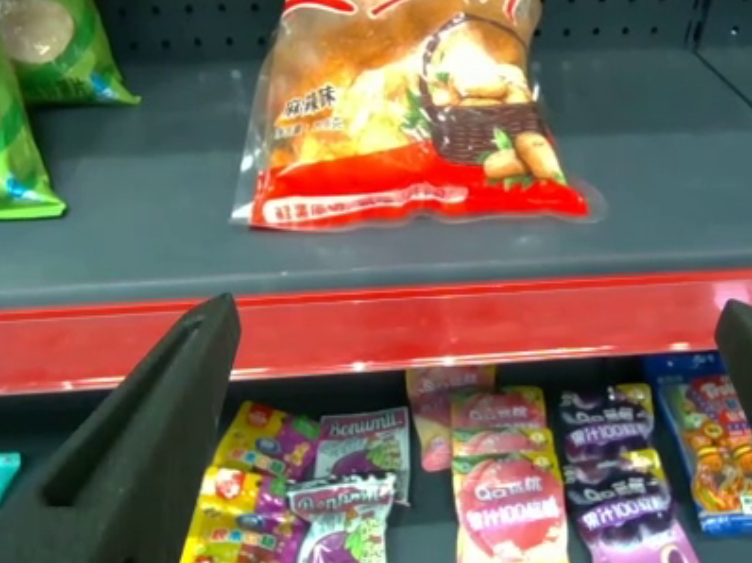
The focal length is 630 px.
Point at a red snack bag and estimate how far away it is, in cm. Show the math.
Position in the image: (401, 135)
Edges: (254, 113), (539, 113)
Size in pixels = 539 - 254 = 285 px
True size: about 15.2 cm
Distance = focal length * true size / size in pixels = 630 * 15.2 / 285 = 33.6 cm
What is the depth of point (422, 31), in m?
0.314
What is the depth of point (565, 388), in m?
0.774
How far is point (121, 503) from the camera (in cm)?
7.8
